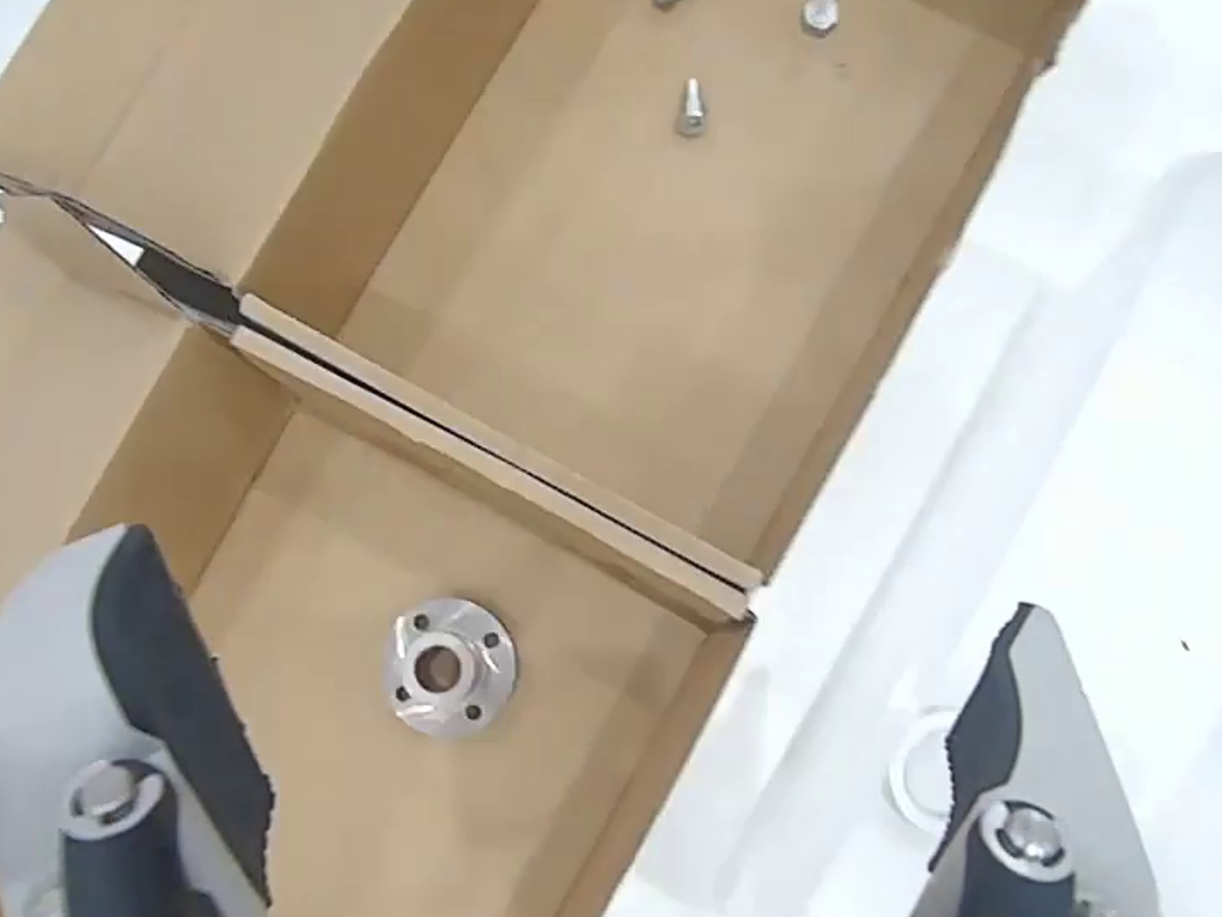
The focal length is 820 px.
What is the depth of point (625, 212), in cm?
34.8
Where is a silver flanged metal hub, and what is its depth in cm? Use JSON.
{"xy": [451, 658], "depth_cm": 33.1}
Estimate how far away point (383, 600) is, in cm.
34.2
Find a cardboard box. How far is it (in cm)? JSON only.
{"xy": [550, 357], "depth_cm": 34.6}
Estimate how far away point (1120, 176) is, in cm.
33.8
